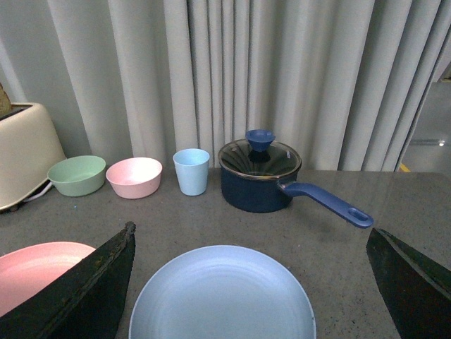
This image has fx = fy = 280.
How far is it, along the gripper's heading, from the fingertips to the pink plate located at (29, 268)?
roughly 20.9 cm
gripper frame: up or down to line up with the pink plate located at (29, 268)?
down
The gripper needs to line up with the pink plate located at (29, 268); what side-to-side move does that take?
left: 30.1 cm
